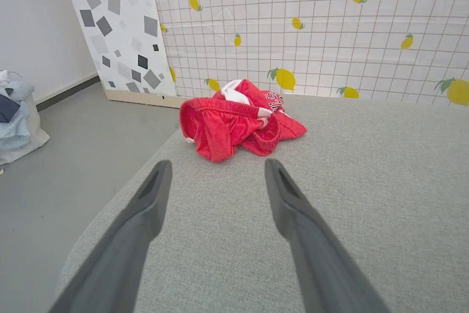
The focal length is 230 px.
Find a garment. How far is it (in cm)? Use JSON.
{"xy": [232, 119], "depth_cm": 34.0}
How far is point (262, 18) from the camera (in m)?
0.898
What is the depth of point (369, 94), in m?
0.892
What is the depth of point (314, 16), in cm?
82.4
